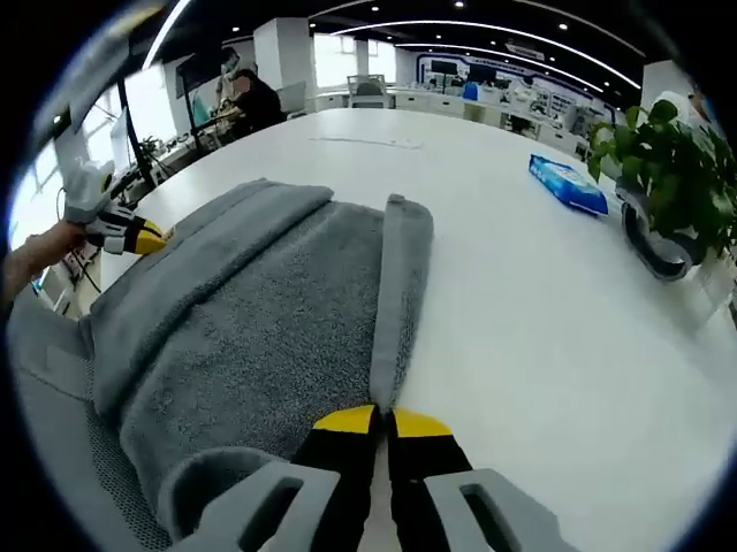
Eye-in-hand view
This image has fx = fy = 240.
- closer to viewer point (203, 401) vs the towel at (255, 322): point (203, 401)
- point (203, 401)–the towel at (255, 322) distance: 0.062 meters
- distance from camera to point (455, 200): 0.266 meters
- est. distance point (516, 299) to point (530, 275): 0.038 meters
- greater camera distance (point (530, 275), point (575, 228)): point (575, 228)
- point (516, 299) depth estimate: 0.167 meters
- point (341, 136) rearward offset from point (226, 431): 0.403 meters
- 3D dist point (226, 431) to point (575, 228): 0.414 meters
